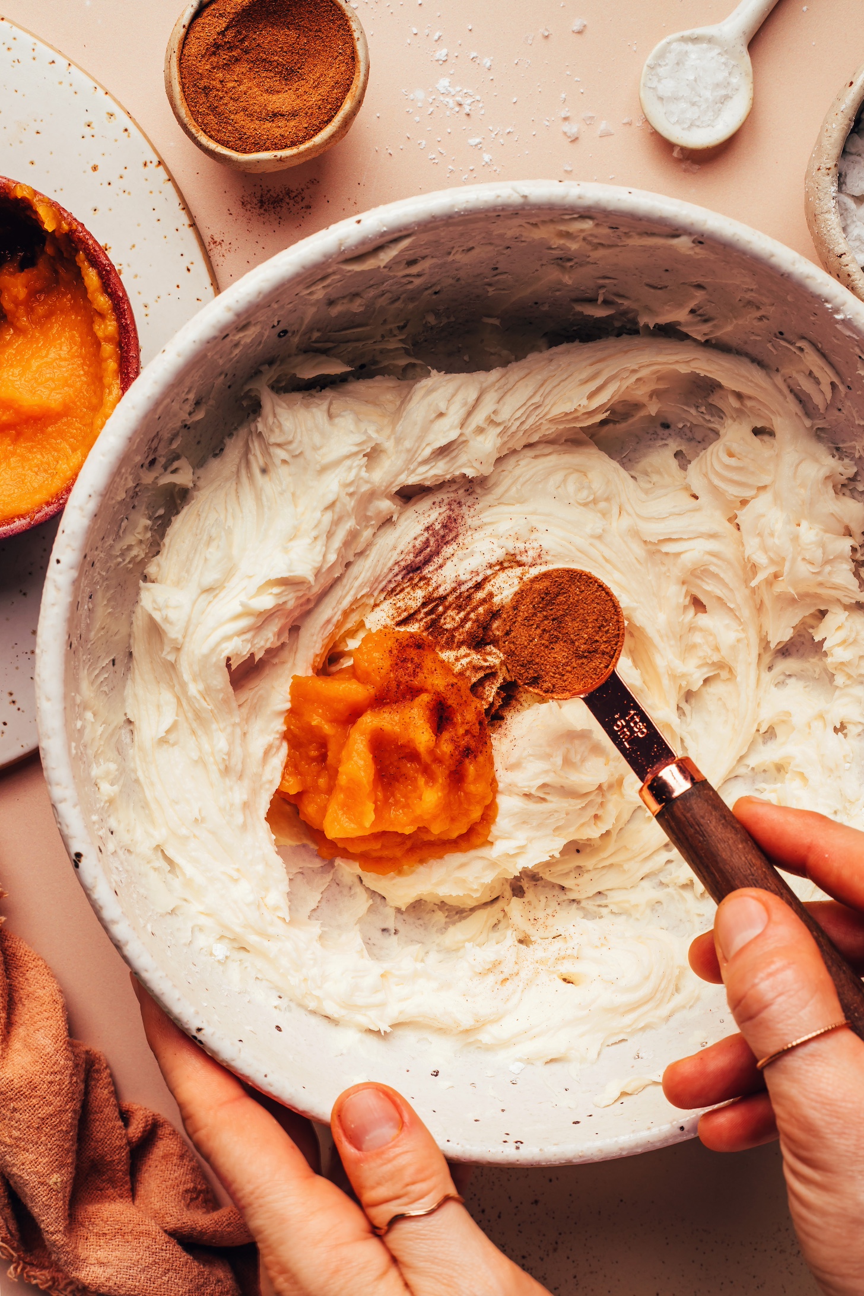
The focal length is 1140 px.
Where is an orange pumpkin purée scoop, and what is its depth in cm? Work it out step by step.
Position in the image: (390, 757)
Edges: (364, 638), (419, 863)
Size in the image = √((419 - 364)² + (863 - 638)²) = 232 px
Physical size ≈ 6.2 cm
Distance = focal length × physical size / size in the image = 1140 × 6.2 / 232 = 30.5 cm
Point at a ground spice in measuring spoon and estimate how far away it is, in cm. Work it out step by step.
Position in the image: (562, 632)
Edges: (539, 692), (585, 572)
Size in the image = √((585 - 539)² + (692 - 572)²) = 129 px
Physical size ≈ 3.3 cm
Distance = focal length × physical size / size in the image = 1140 × 3.3 / 129 = 29.2 cm
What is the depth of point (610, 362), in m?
0.312
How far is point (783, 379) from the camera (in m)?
0.306
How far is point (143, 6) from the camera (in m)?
0.317
